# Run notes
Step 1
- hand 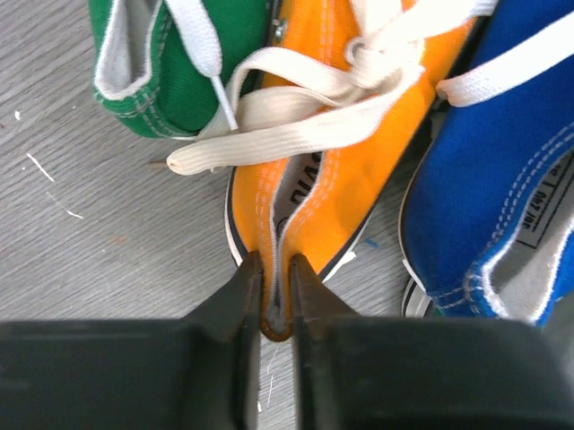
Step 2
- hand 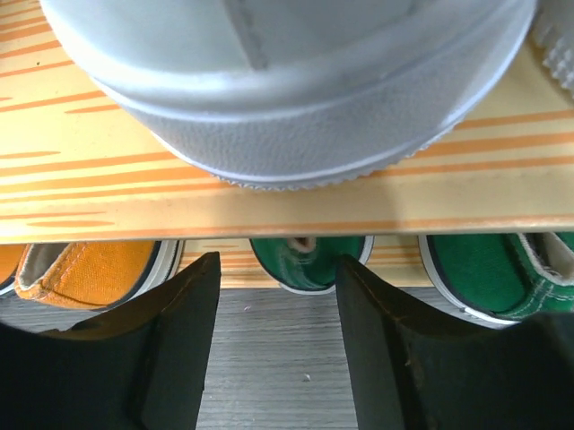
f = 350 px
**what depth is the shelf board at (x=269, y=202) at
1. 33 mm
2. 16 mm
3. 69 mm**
3

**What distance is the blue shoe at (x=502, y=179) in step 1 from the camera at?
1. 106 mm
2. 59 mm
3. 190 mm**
1

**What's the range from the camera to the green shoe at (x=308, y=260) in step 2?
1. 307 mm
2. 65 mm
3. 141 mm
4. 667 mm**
3

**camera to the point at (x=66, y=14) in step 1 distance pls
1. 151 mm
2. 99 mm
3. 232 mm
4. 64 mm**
1

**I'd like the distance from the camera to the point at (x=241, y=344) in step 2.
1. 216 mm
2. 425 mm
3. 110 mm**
1

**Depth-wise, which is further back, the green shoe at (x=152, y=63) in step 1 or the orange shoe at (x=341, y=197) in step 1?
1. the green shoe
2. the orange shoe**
2

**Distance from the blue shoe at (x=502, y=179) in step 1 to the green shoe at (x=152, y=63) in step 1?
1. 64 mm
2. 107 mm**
2

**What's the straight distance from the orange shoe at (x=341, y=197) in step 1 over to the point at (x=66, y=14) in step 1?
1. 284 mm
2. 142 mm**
2

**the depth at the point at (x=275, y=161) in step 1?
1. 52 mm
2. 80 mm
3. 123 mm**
3

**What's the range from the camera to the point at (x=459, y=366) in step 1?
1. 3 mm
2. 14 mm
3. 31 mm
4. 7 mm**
3

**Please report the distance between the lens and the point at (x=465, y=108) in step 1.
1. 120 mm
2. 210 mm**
1

